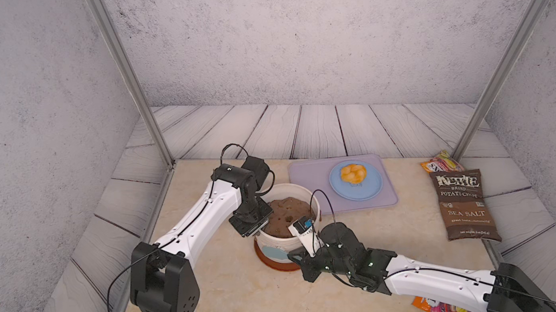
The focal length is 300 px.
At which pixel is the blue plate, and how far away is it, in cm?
(352, 180), 113.2 cm
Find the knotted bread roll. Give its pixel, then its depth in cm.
(352, 173), 113.8 cm
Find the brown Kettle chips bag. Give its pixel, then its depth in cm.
(465, 216), 102.8 cm
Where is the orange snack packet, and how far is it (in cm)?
(442, 162), 117.3 cm
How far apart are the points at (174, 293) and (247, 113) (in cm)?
77.5
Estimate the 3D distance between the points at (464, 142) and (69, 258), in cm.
132.2
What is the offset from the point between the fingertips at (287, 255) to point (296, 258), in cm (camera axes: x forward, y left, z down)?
-1.1, -2.2, 0.4
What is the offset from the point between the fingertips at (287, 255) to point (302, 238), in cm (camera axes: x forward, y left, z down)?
-8.2, -3.6, -6.1
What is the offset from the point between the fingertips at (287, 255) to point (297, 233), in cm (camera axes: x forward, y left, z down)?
-8.2, -2.6, -7.4
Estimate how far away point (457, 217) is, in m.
1.020
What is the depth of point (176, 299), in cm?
45.7
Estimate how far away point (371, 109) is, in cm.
109.3
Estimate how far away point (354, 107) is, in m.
1.084
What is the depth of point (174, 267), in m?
0.448
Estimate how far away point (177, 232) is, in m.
0.498
